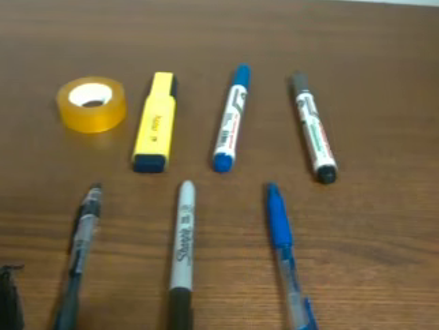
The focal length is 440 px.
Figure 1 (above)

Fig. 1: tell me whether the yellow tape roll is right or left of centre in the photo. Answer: left
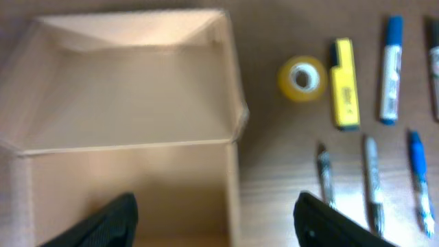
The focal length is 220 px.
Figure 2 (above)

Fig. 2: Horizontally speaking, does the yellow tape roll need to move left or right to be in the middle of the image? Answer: left
